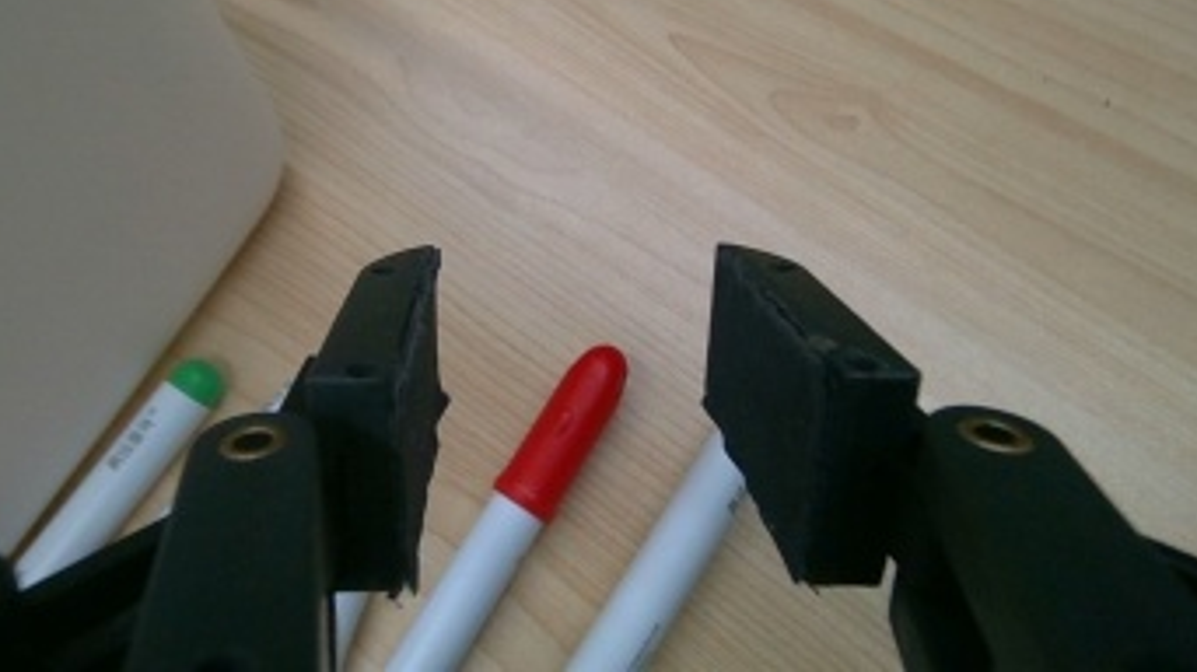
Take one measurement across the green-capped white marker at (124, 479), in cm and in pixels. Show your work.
Actual size ≈ 1.4 cm
Edge pixels: (98, 459), (142, 494)
Apparent size = √((142 - 98)² + (494 - 459)²) = 56 px
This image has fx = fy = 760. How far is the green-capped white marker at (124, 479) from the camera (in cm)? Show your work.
Distance = focal length · actual size / apparent size = 760 · 1.4 / 56 = 19.0 cm
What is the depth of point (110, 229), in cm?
17.5
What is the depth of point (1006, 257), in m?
0.21
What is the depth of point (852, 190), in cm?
22.3
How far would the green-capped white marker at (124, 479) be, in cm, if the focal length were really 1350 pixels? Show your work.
Distance = focal length · actual size / apparent size = 1350 · 1.4 / 56 = 33.7 cm
